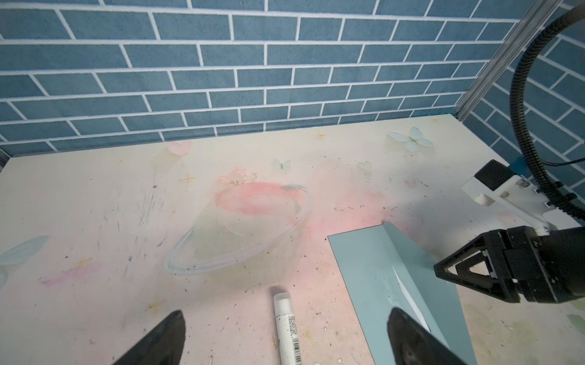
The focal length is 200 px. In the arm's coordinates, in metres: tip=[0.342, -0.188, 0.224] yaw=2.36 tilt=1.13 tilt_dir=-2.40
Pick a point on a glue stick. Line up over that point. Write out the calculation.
Glue stick: at (287, 328)
Where the gripper would land: (263, 352)
Error right in the picture ≈ 0.028 m
Error up in the picture ≈ 0.022 m
Picture right, in the arm's axes = (cos(yaw), sin(yaw)) = (cos(2.36), sin(2.36)) = (-0.710, 0.704)
Picture up, in the arm's axes = (-sin(yaw), cos(yaw)) = (-0.704, -0.710)
Move = error right × picture right + error up × picture up = 0.028 × (-0.710, 0.704) + 0.022 × (-0.704, -0.710) = (-0.035, 0.004) m
Target = tip + move = (0.342, -0.188) + (-0.035, 0.004) = (0.307, -0.184) m
Distance to move = √((-0.035)² + 0.004²) = 0.035 m
Lined up before the move (within 0.02 m)? 0.035 ≥ 0.02, so no
